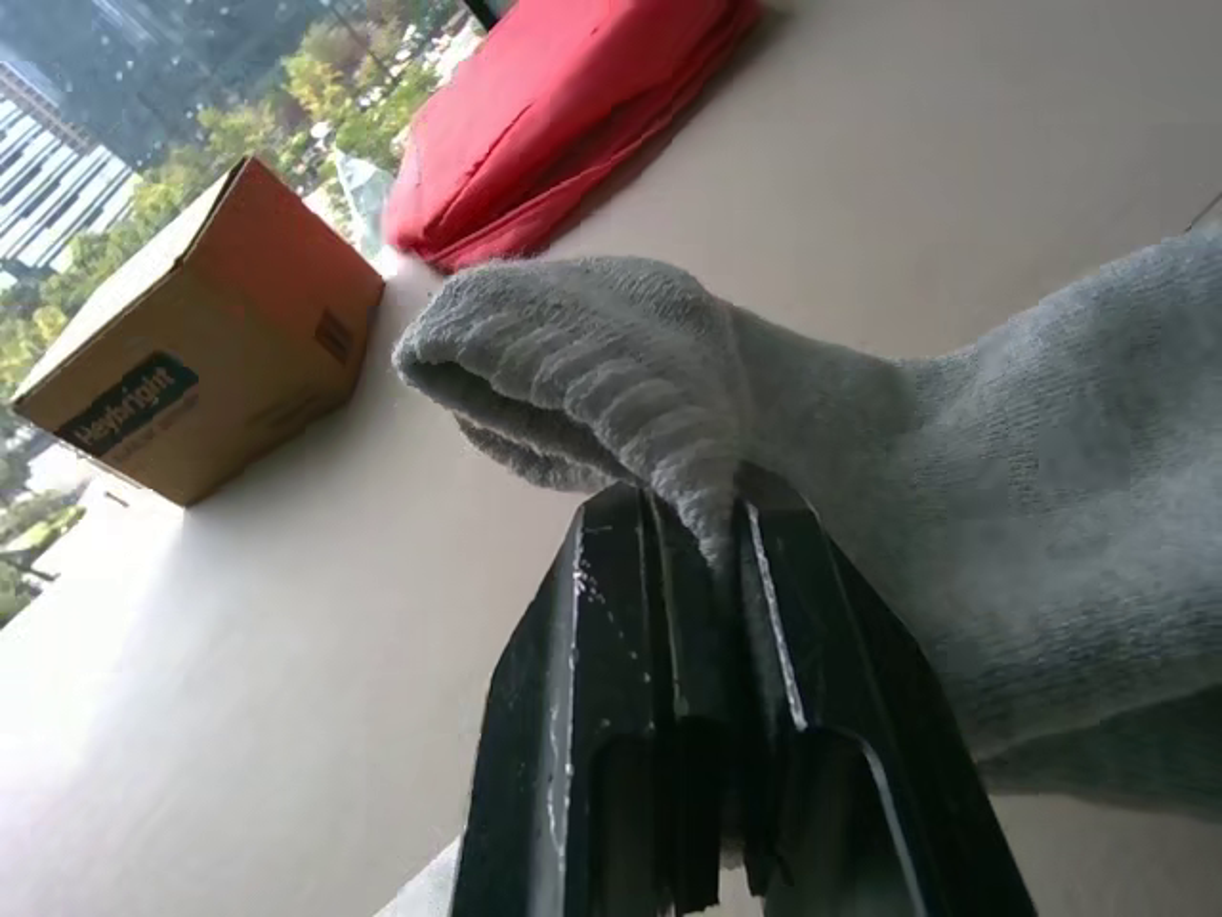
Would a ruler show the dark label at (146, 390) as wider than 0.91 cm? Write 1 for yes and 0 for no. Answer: 1
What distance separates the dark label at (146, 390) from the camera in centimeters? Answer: 34.7
